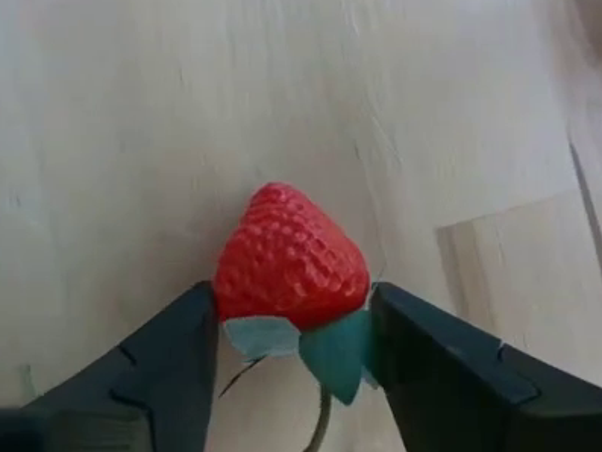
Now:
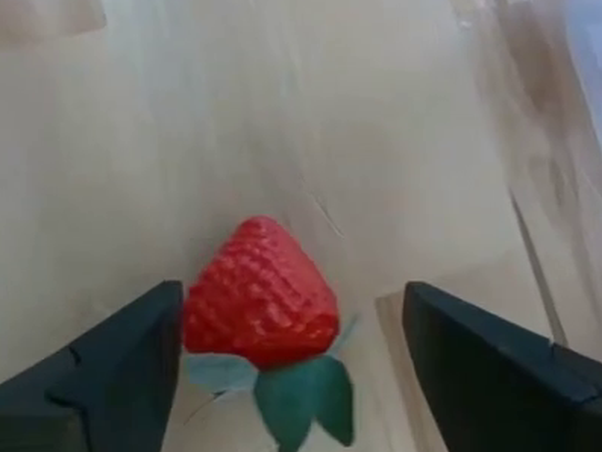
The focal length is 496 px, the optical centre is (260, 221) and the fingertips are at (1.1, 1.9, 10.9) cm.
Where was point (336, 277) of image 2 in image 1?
[399, 207]
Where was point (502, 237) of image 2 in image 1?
[557, 177]
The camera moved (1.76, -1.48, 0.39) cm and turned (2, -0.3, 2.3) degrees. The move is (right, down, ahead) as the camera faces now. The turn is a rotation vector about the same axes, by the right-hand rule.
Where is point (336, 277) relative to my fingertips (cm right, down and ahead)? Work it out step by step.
In image 1: (399, 207)
Lens distortion: small
Without the rotation = (399, 207) rotated by (-2, 0.3, -2.3) degrees = (401, 219)
Shift in x = 401 − 336 = 65 px
Pixels from centre = 401 − 260 = 141 px
Depth = (focal length × move right − pixels from centre × move ahead) / shift = (496 × 1.76 − 141 × 0.39) / 65 = (872.96 − 54.99) / 65 = 817.97 / 65 = 12.6 cm
Right of the camera = (x − centre x) × depth / focal length = (336 − 260) × 12.6 / 496 = 1.9 cm
Down from the camera = (y − centre y) × depth / focal length = (277 − 221) × 12.6 / 496 = 1.4 cm
Offset = (right, down, depth) − fingertips = (1.9, 1.4, 12.6) − (1.1, 1.9, 10.9) = (0.8, -0.5, 1.7) cm
Between the fingers? no
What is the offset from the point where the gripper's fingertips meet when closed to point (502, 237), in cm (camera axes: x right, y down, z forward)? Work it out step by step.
In image 1: (557, 177)
Lens distortion: small
Without the rotation = (557, 177) rotated by (-2, 0.3, -2.3) degrees = (558, 182)
Shift in x = 558 − 502 = 56 px
Pixels from centre = 558 − 260 = 298 px
Depth = (focal length × move right − pixels from centre × move ahead) / shift = (496 × 1.76 − 298 × 0.39) / 56 = (872.96 − 116.22) / 56 = 756.74 / 56 = 13.5 cm
Right of the camera = (x − centre x) × depth / focal length = (502 − 260) × 13.5 / 496 = 6.6 cm
Down from the camera = (y − centre y) × depth / focal length = (237 − 221) × 13.5 / 496 = 0.4 cm
Offset = (right, down, depth) − fingertips = (6.6, 0.4, 13.5) − (1.1, 1.9, 10.9) = (5.5, -1.5, 2.6) cm
Between the fingers? no
